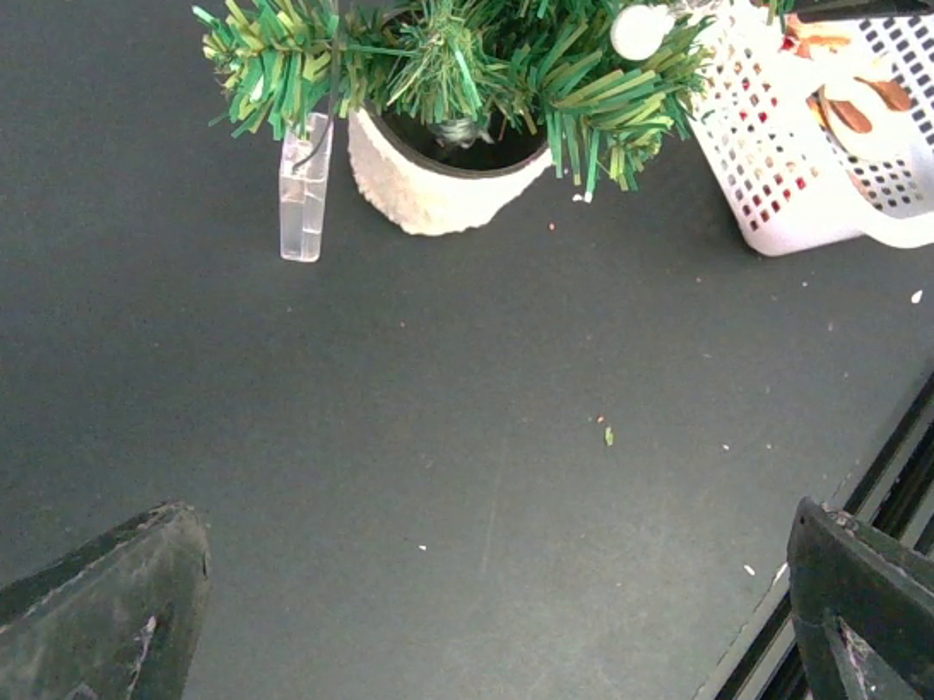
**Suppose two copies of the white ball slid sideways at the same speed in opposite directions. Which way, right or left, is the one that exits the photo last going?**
left

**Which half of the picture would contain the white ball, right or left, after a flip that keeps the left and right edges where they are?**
right

